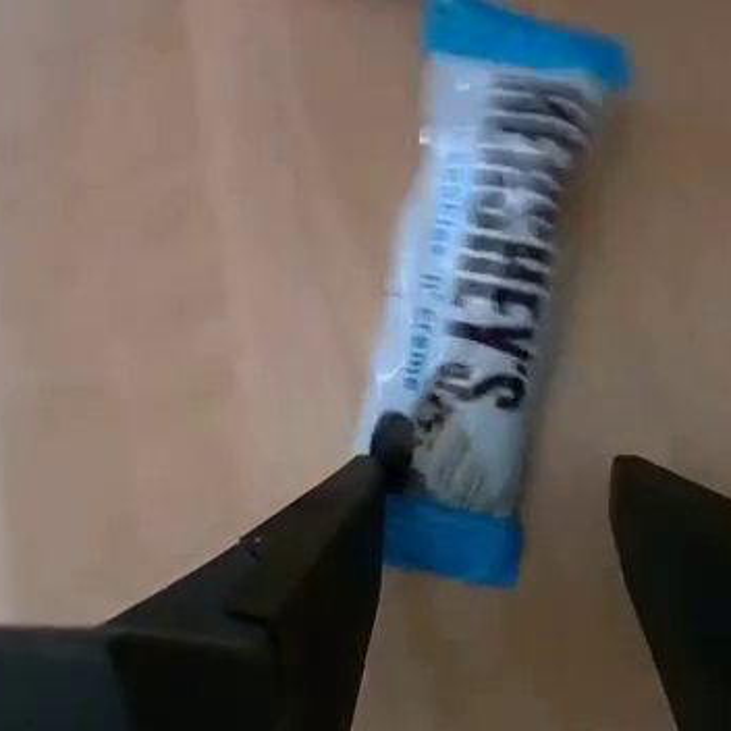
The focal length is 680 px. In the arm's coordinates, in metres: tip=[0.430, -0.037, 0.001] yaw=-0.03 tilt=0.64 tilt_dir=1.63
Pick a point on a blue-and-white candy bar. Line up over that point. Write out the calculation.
Blue-and-white candy bar: pixel (486, 291)
Going straight down, the gripper lands at: (503, 497)
Offset right in the image ≈ -0.002 m
Offset up in the image ≈ 0.030 m
Image right, in the arm's axes = (cos(yaw), sin(yaw)) = (cos(-0.03), sin(-0.03)) = (1.000, -0.030)
Image up, in the arm's axes = (-sin(yaw), cos(yaw)) = (0.030, 1.000)
Move = offset right · image right + offset up · image up = -0.002 · (1.000, -0.030) + 0.030 · (0.030, 1.000) = (-0.001, 0.030) m
Target = tip + move = (0.430, -0.037) + (-0.001, 0.030) = (0.429, -0.007) m
Distance to move = √((-0.001)² + 0.030²) = 0.030 m
Lined up to begin with (within 0.02 m)? 0.030 ≥ 0.02, so no
